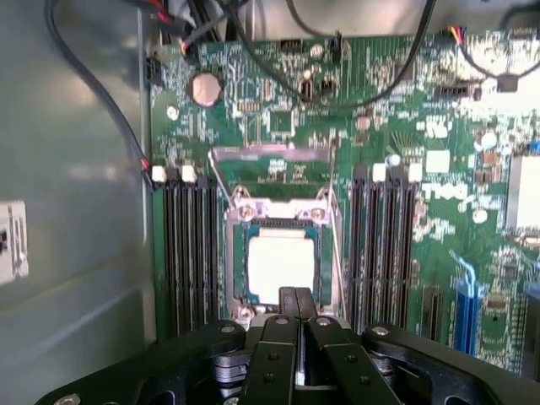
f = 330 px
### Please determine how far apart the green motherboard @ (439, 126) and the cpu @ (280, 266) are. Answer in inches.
Looks like 5.2 in.

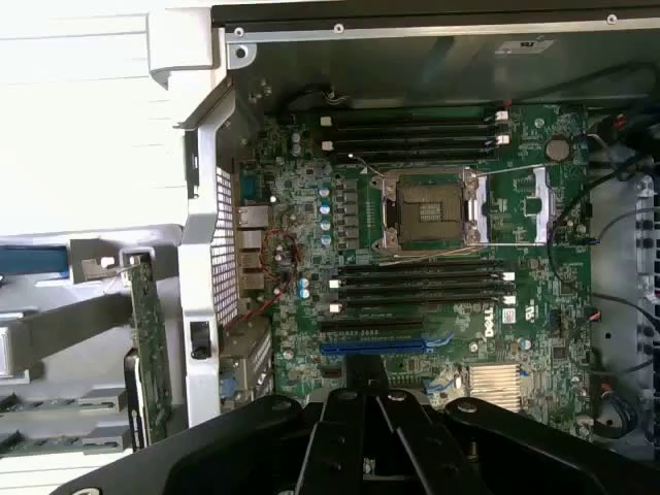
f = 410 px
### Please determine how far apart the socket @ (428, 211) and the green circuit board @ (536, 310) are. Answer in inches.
Looks like 5.3 in.

